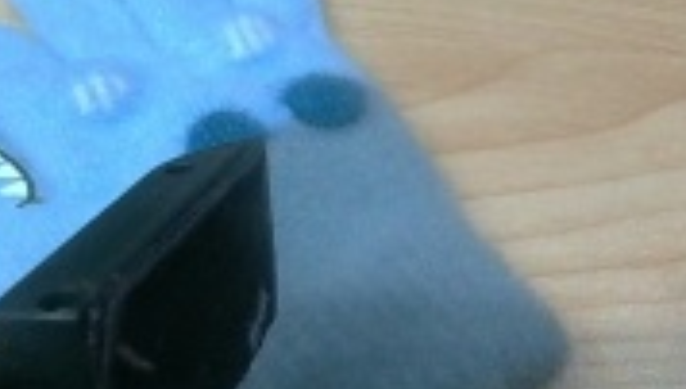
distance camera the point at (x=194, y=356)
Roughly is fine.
8 cm.
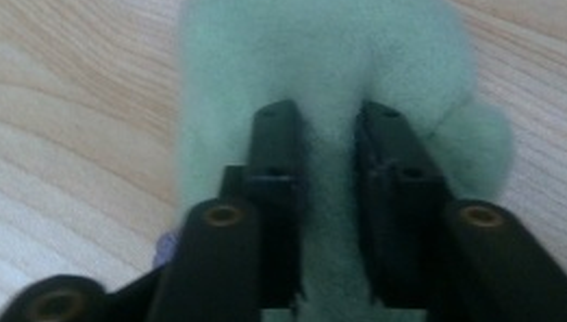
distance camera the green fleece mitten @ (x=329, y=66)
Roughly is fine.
9 cm.
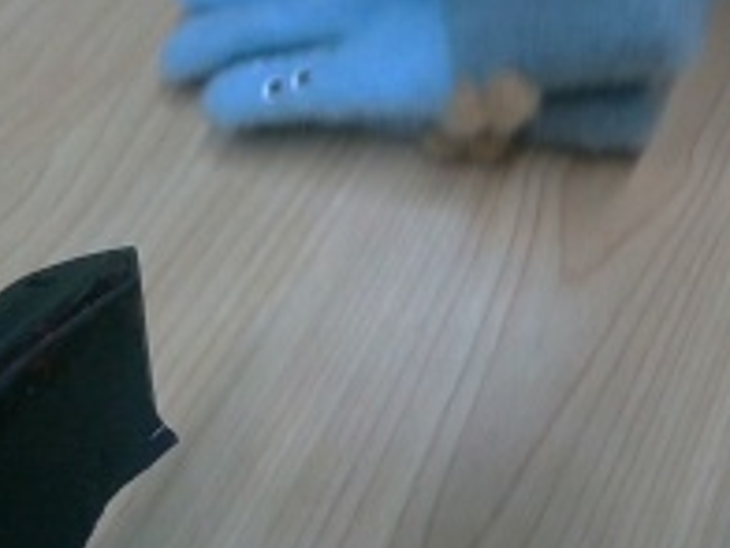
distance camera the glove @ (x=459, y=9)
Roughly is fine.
16 cm.
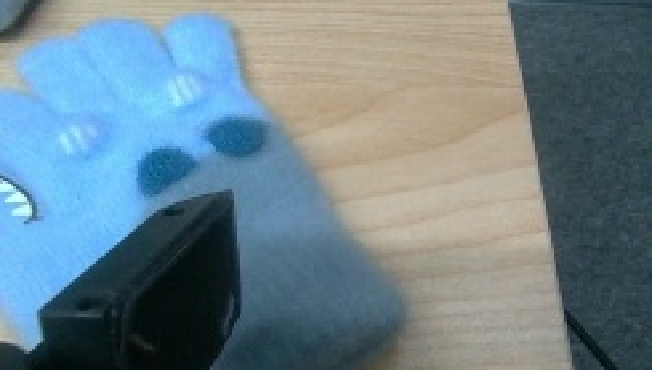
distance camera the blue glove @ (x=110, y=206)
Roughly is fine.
14 cm.
